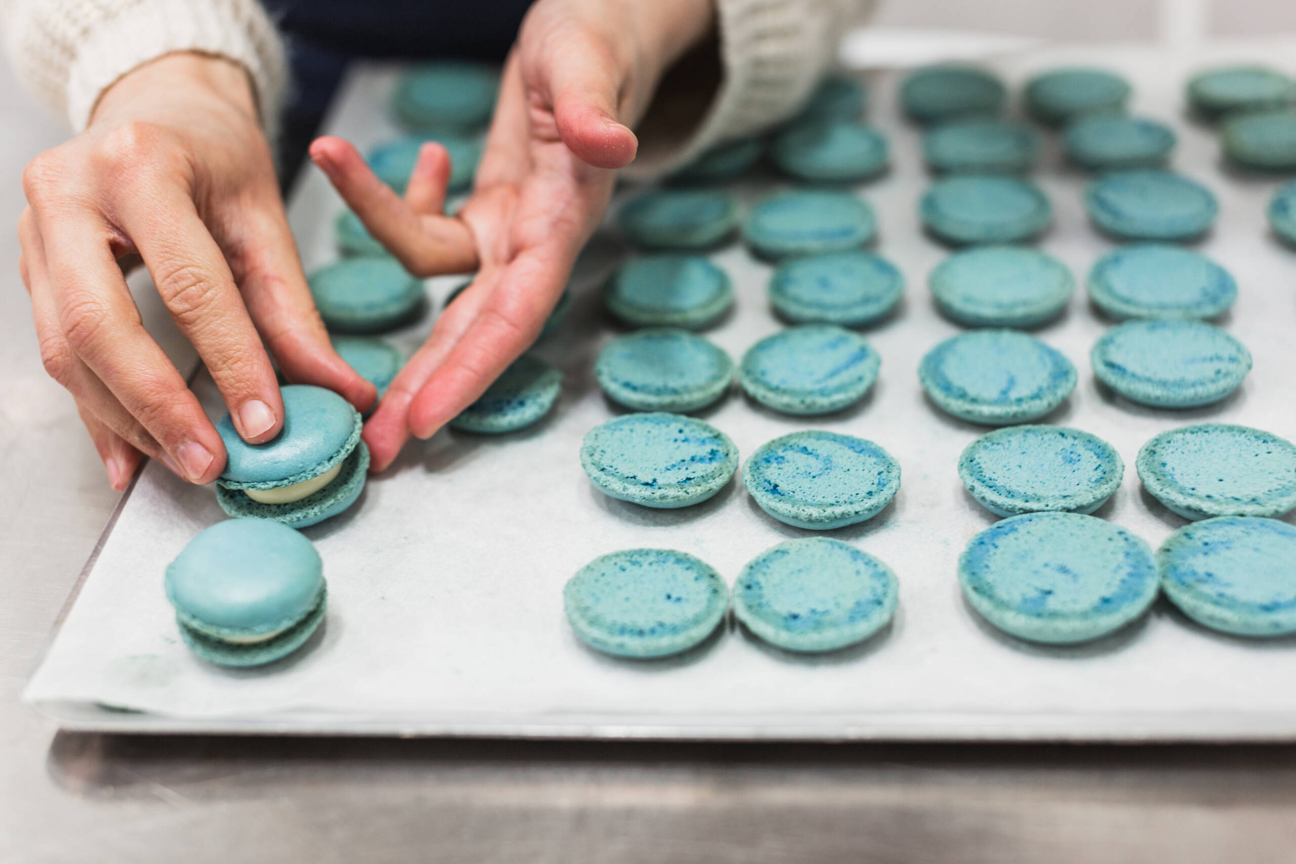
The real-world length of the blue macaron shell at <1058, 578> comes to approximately 4.8 centimetres.
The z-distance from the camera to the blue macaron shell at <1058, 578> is 41.0 centimetres.
